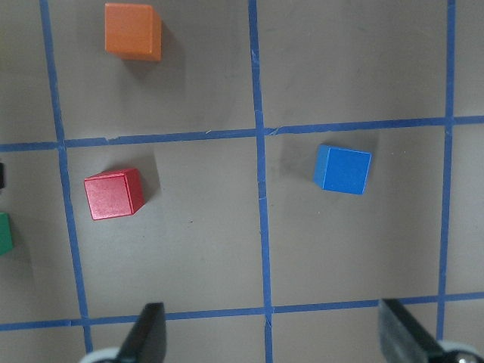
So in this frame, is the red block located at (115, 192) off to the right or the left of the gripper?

left

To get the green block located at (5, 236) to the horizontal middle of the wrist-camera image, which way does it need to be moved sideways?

right

